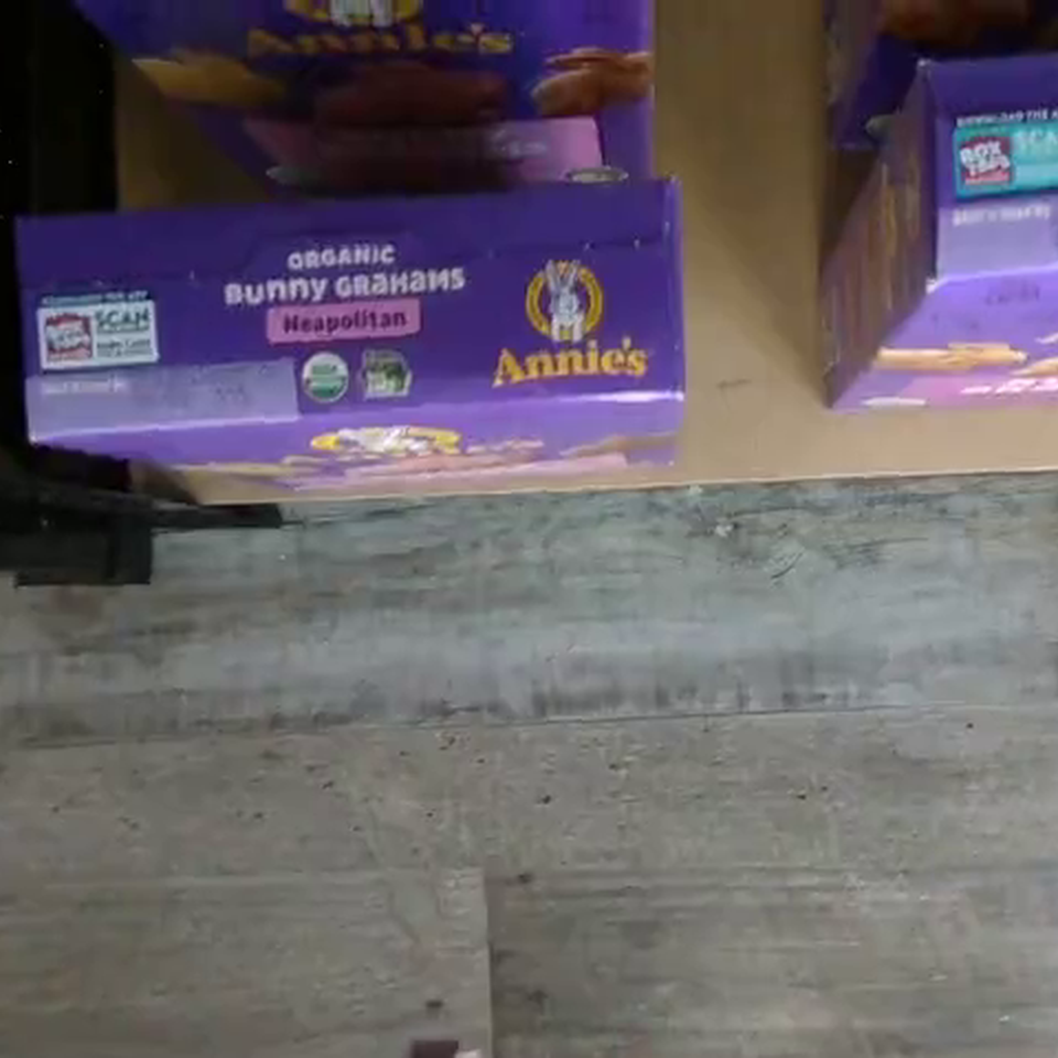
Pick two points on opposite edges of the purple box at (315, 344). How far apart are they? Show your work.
Real size: about 13.5 cm
Opposite edges: (26, 363), (682, 321)
Size in pixels = sqrt((682 - 26)^2 + (363 - 321)^2) = 657 px
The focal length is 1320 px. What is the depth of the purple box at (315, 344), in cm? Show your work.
Distance from the camera = focal length * real size / size in pixels = 1320 * 13.5 / 657 = 27.1 cm
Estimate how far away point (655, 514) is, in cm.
53.7
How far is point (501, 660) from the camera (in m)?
0.541
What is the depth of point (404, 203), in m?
0.270
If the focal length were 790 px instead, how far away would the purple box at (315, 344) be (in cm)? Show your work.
Distance from the camera = focal length * real size / size in pixels = 790 * 13.5 / 657 = 16.2 cm
